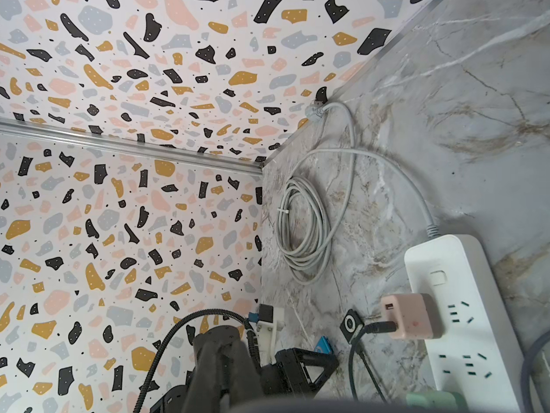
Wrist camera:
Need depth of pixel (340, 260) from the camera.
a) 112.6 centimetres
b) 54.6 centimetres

b)

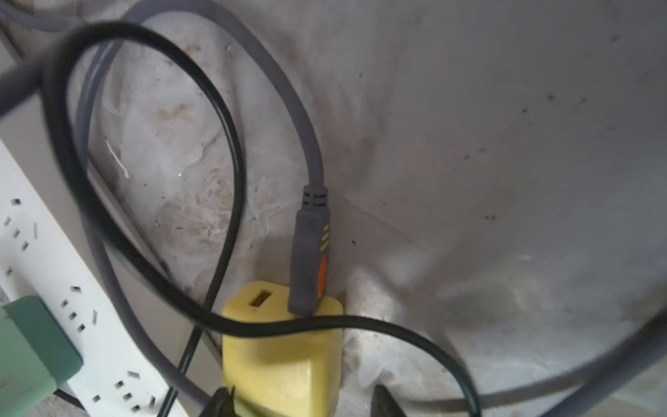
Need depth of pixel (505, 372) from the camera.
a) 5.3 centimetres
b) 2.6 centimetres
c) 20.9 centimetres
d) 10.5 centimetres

d)

